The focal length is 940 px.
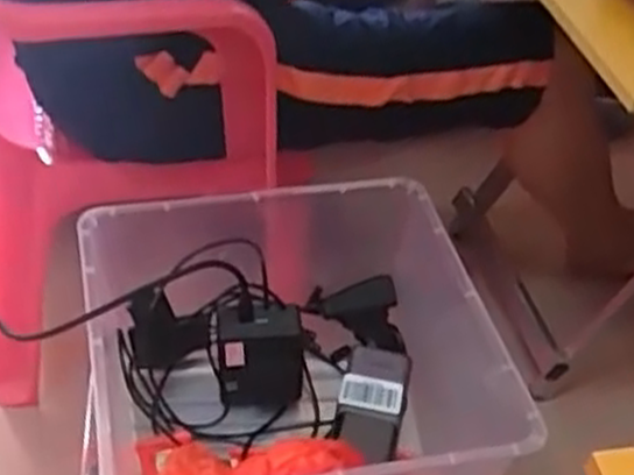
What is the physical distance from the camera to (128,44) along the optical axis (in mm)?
773

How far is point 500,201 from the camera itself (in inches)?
53.94

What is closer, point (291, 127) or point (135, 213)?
point (135, 213)

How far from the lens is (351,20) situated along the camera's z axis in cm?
93.1

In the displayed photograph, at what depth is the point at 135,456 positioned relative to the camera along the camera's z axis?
30.65 inches

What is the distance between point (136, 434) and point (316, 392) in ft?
0.542

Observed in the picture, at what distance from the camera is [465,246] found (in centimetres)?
141.5

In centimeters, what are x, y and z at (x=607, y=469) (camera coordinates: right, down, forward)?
(14.1, 11.3, 45.0)

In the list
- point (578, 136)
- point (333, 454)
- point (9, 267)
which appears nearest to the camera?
point (333, 454)

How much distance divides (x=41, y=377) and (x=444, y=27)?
59.6cm

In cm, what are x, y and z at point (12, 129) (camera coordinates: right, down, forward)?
(-28.6, -10.1, 88.6)

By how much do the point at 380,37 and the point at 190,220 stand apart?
281 mm

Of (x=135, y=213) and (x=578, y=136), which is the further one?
(x=578, y=136)

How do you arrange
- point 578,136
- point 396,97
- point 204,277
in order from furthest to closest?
point 578,136 > point 396,97 > point 204,277

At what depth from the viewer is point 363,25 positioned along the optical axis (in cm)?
94.0

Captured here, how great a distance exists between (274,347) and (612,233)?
2.342 feet

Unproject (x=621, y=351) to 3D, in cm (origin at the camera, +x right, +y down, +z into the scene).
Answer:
(40.0, 15.0, 122.8)

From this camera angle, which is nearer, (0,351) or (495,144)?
(0,351)

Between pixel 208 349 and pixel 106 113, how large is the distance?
0.234 m

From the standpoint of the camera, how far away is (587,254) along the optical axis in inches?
53.33

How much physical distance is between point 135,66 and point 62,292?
1.186 feet

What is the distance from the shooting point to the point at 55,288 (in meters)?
1.072

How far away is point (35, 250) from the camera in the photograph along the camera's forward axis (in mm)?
1036
